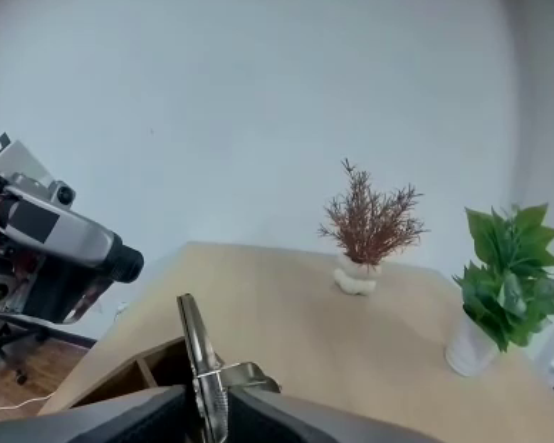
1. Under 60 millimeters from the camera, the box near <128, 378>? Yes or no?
No
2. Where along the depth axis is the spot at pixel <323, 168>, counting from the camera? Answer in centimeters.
73.2 centimeters
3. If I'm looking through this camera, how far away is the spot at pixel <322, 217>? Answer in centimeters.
76.6 centimeters
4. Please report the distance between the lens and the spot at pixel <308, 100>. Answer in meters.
0.684 meters
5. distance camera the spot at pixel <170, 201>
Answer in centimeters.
69.8 centimeters
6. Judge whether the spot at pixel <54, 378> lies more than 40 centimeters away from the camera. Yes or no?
Yes
